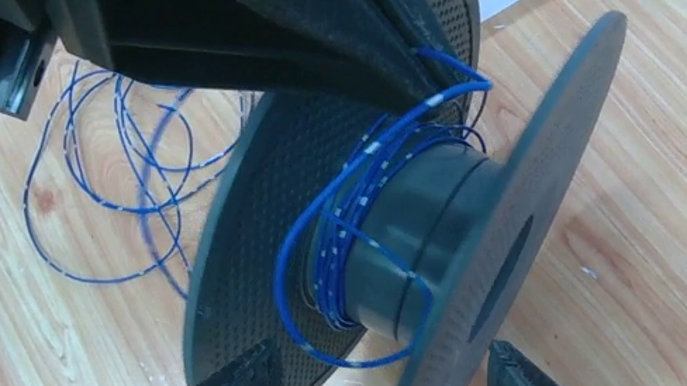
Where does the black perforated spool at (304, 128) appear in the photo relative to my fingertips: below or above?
The black perforated spool at (304, 128) appears above the fingertips in the photo.
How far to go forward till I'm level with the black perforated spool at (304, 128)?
That'd be 5.1 centimetres.
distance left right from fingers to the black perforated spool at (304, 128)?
About 2.2 centimetres to the left, I think.
